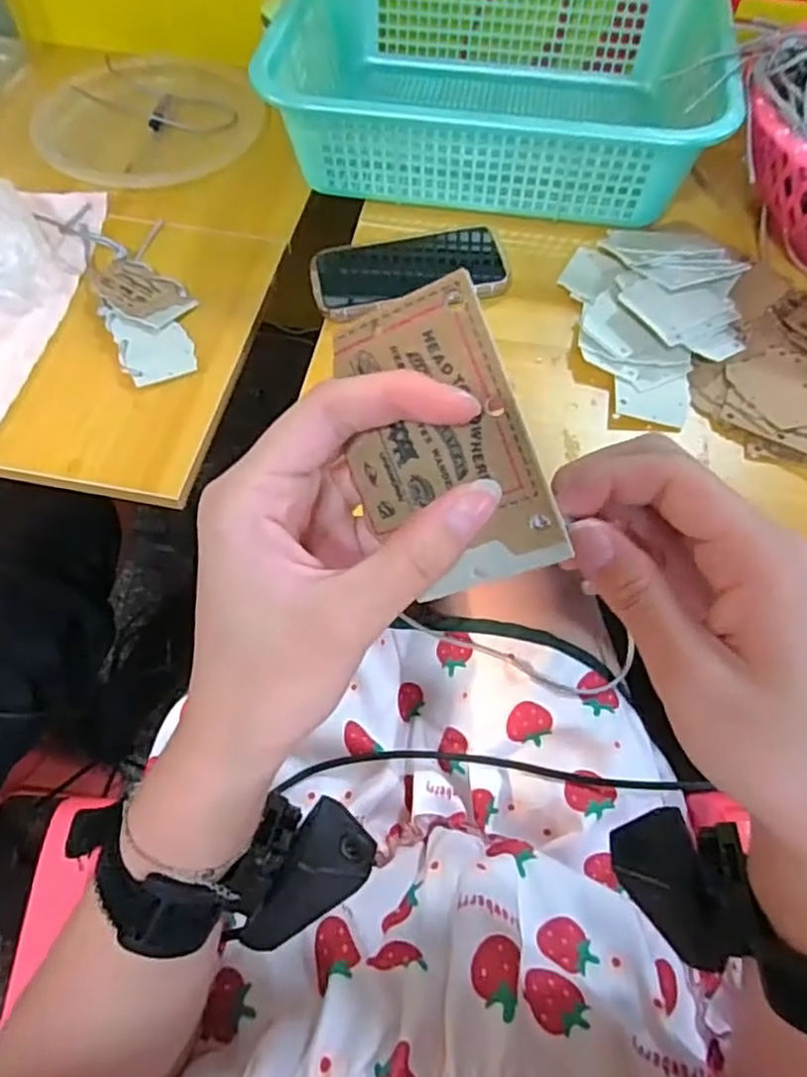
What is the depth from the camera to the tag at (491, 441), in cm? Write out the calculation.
Opposite edges: (381, 303), (490, 582)
Real span across the view: about 8.7 cm
Span in the image = sqrt((490 - 381)^2 + (582 - 303)^2) = 300 px
Focal length: about 670 px
Distance = focal length * real span / span in the image = 670 * 8.7 / 300 = 19.4 cm
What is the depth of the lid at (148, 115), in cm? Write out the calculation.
Opposite edges: (30, 123), (265, 123)
Real span across the view: about 25.2 cm
Span in the image = 265 - 30 = 235 px
Distance = focal length * real span / span in the image = 670 * 25.2 / 235 = 71.8 cm
